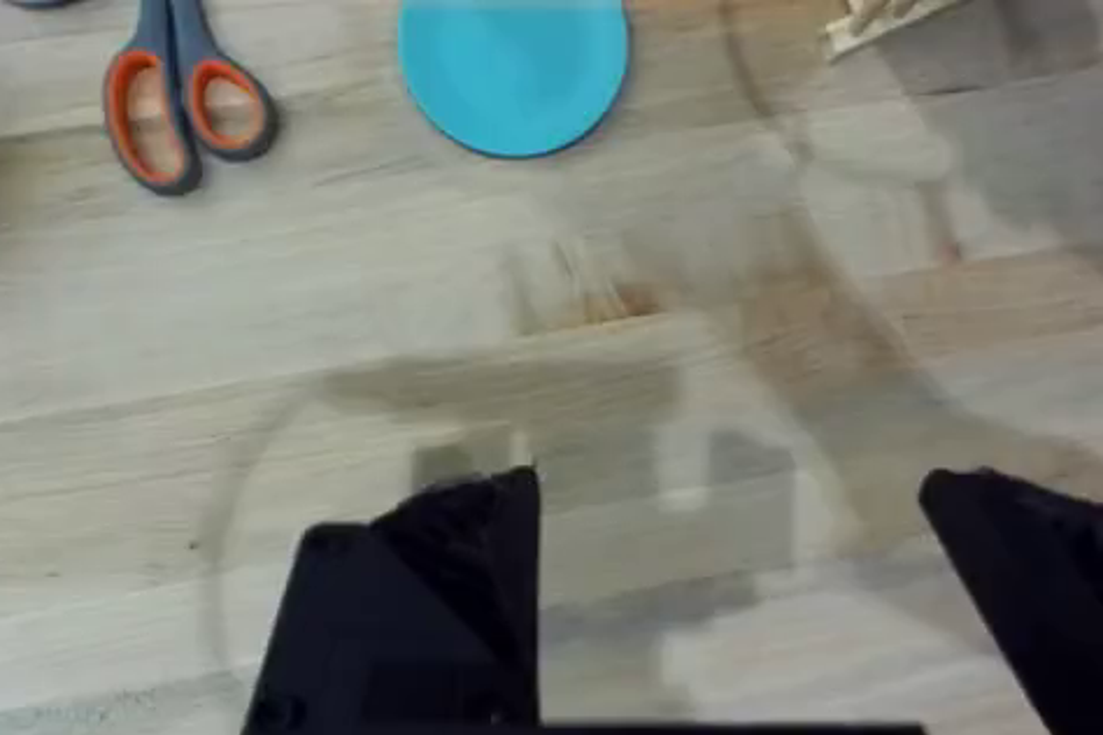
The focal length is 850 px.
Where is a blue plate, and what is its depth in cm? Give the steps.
Position in the image: (513, 61)
Edge pixels: (408, 79), (622, 79)
Span in pixels = 622 - 408 = 214 px
Actual span ~ 10.7 cm
Distance = focal length * actual span / span in pixels = 850 * 10.7 / 214 = 42.5 cm
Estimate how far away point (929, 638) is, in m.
0.443
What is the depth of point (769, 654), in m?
0.437
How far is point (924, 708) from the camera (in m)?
0.443
